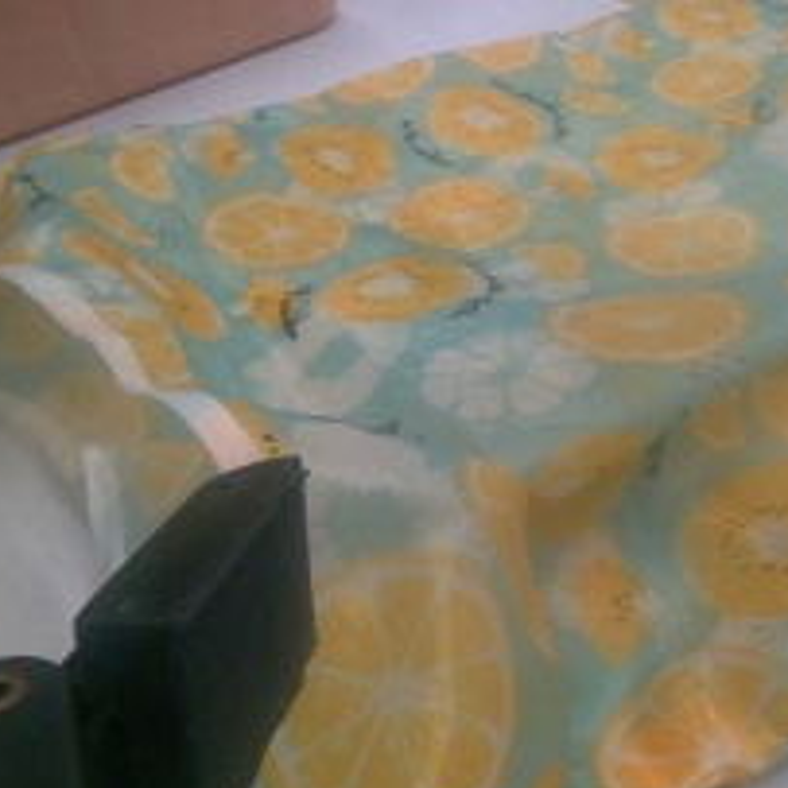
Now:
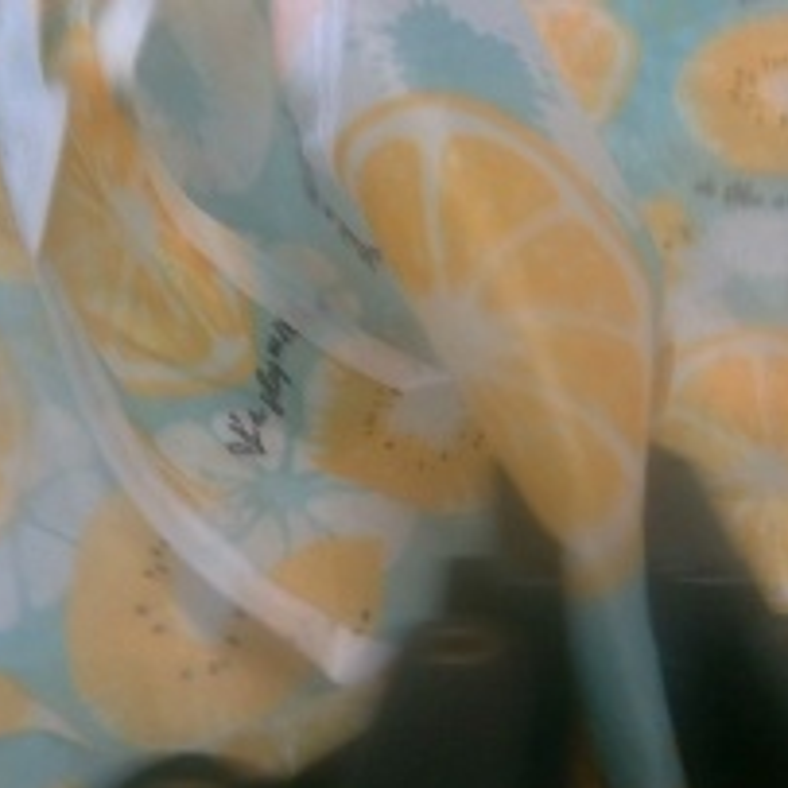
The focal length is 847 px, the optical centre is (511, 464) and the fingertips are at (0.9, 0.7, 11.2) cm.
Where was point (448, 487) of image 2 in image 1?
[498, 497]
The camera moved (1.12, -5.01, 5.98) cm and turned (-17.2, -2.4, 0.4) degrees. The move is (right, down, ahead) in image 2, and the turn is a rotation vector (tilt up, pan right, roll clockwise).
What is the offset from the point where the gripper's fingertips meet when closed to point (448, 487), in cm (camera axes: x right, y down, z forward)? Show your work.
Same point in image 1: (498, 497)
Lens distortion: small
With the camera's turn undone = (498, 497) rotated by (17.2, 2.4, -0.4) degrees = (533, 237)
Parallax in y = 237 - 487 = -250 px
Pixels from centre = 237 - 464 = -227 px
Depth = (focal length * move down - pixels from centre * move ahead) / parallax = (847 * (-5.01) - (-227) * 5.98) / (-250) = (-4243.47 - (-1357.46)) / (-250) = -2886.01 / (-250) = 11.5 cm
Right of the camera = (x - centre x) * depth / focal length = (448 - 511) * 11.5 / 847 = -0.9 cm
Down from the camera = (y - centre y) * depth / focal length = (487 - 464) * 11.5 / 847 = 0.3 cm
From the fingertips = (right, down, depth) - fingertips = (-0.9, 0.3, 11.5) - (0.9, 0.7, 11.2) = (-1.8, -0.4, 0.3) cm
Would closing now pinch that exact spot? yes
